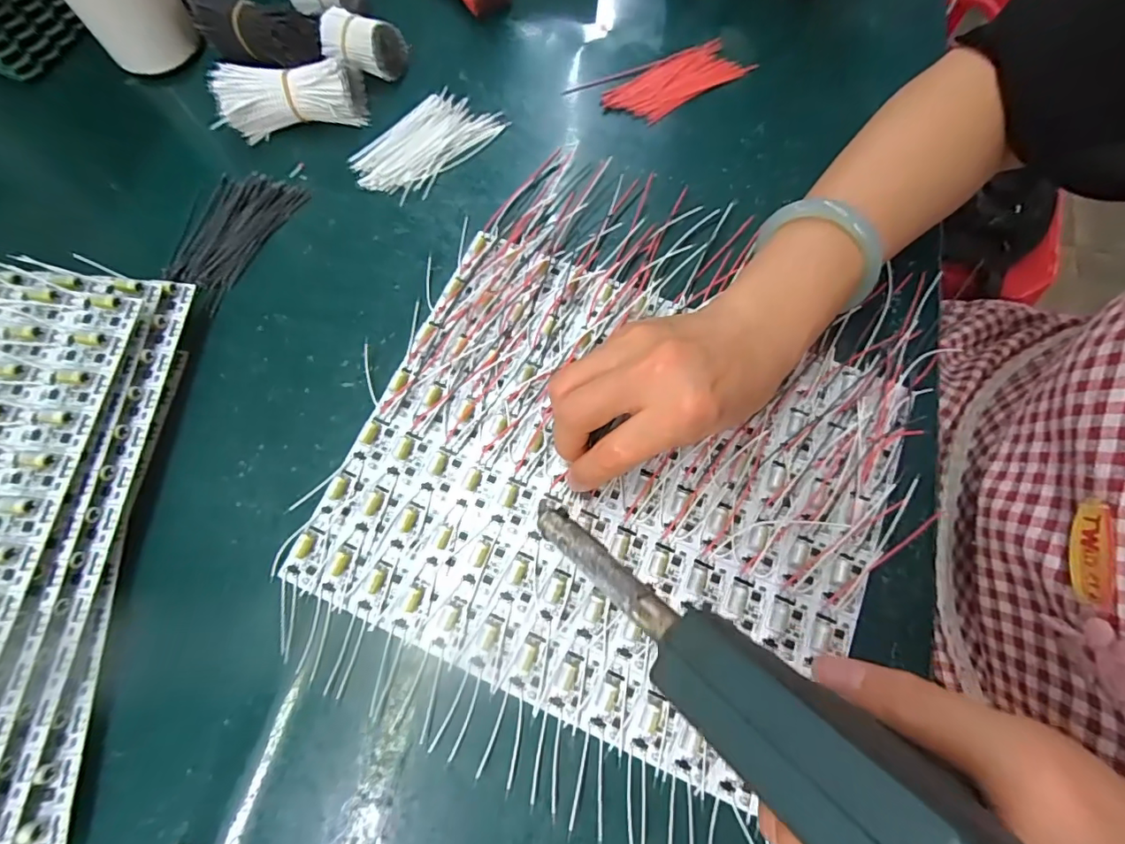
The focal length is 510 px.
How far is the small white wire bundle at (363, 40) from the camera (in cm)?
36.9
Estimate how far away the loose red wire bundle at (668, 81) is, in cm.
37.8
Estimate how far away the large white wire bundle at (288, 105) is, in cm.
35.9
